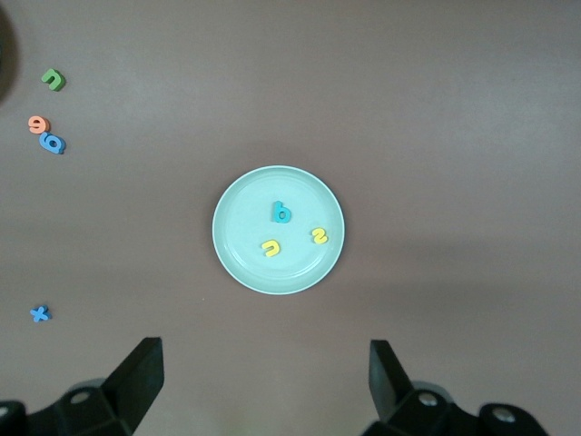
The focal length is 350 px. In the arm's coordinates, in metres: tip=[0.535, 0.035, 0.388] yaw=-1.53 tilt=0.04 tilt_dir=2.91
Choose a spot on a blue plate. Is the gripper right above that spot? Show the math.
Blue plate: at (275, 203)
Going straight down, the gripper lands at: (286, 219)
Offset right in the image ≈ -0.016 m
Offset up in the image ≈ 0.024 m
Image right, in the arm's axes = (cos(yaw), sin(yaw)) = (cos(-1.53), sin(-1.53)) = (0.041, -0.999)
Image up, in the arm's axes = (-sin(yaw), cos(yaw)) = (0.999, 0.041)
Move = offset right × image right + offset up × image up = -0.016 × (0.041, -0.999) + 0.024 × (0.999, 0.041) = (0.023, 0.017) m
New position = tip + move = (0.535, 0.035) + (0.023, 0.017) = (0.558, 0.052) m
Length of the move = √(0.023² + 0.017²) = 0.029 m
Lined up (within 0.02 m)? 0.029 ≥ 0.02, so no
